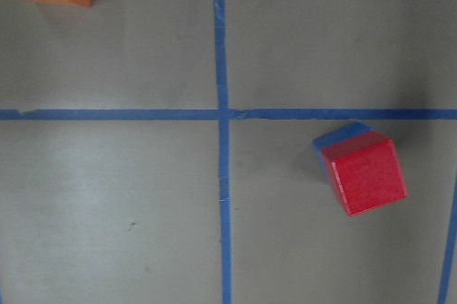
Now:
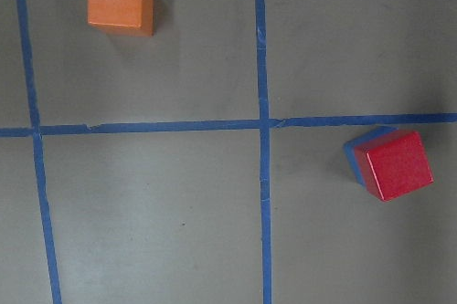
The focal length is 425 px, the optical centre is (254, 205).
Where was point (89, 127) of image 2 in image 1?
[21, 112]
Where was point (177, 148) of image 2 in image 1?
[124, 139]
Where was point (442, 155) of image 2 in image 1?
[423, 156]
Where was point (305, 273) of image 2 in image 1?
[267, 278]
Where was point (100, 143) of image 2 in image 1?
[35, 132]
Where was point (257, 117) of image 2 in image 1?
[215, 106]
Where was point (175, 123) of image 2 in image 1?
[121, 111]
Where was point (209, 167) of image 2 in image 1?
[161, 162]
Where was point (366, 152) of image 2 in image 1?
[332, 161]
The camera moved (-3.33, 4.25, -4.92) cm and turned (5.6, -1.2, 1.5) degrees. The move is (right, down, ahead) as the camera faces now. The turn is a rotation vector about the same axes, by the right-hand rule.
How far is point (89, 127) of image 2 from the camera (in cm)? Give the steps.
In image 1: (21, 112)
Lens distortion: small
Corrected for the turn = (21, 112) rotated by (-5.6, 1.2, -1.5) degrees = (34, 161)
Shift in x = 34 - 89 = -55 px
Pixels from centre = 34 - 254 = -220 px
Depth = (focal length * move right - pixels from centre * move ahead) / shift = (425 * (-3.33) - (-220) * (-4.92)) / (-55) = (-1415.25 - 1082.4) / (-55) = -2497.65 / (-55) = 45.4 cm
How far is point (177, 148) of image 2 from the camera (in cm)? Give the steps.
In image 1: (124, 139)
Lens distortion: small
Corrected for the turn = (124, 139) rotated by (-5.6, 1.2, -1.5) degrees = (134, 185)
Shift in x = 134 - 177 = -43 px
Pixels from centre = 134 - 254 = -120 px
Depth = (focal length * move right - pixels from centre * move ahead) / shift = (425 * (-3.33) - (-120) * (-4.92)) / (-43) = (-1415.25 - 590.4) / (-43) = -2005.65 / (-43) = 46.6 cm
